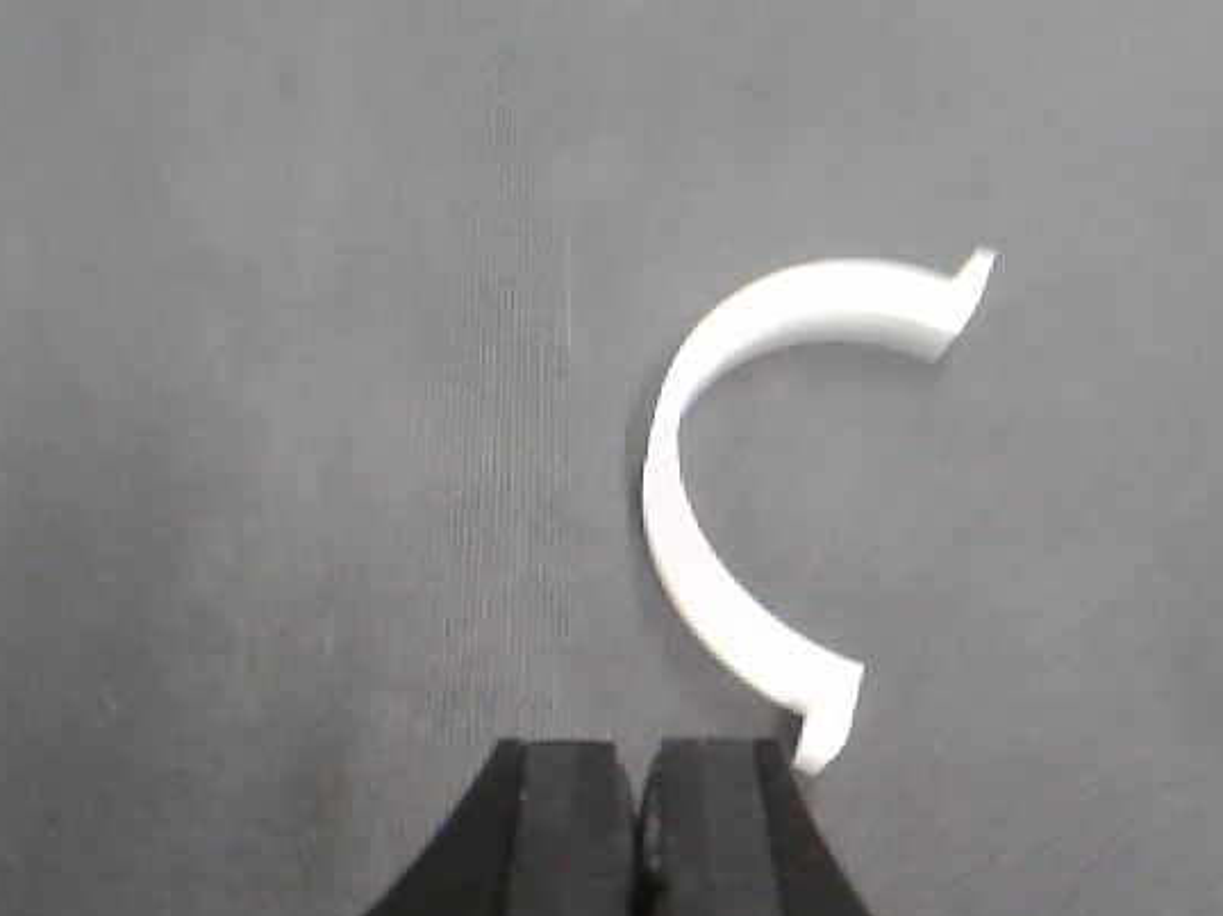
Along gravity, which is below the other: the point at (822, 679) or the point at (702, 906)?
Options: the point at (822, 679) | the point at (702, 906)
the point at (822, 679)
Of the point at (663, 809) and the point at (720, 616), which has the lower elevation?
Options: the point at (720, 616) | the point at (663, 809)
the point at (720, 616)
